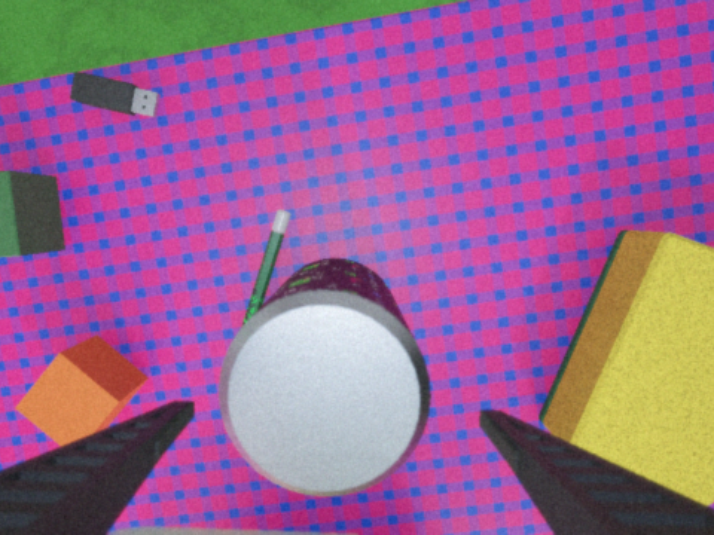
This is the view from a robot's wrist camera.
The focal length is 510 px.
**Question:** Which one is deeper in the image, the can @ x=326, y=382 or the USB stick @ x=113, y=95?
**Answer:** USB stick

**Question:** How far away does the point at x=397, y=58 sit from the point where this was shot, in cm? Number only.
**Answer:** 26.2

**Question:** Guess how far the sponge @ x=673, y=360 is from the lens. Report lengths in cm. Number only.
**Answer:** 23.9

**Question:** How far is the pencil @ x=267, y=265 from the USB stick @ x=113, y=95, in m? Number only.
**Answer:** 0.116

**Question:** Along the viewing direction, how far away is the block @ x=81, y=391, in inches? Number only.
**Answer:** 9.5

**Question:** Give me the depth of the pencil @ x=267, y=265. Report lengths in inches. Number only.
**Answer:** 10.5

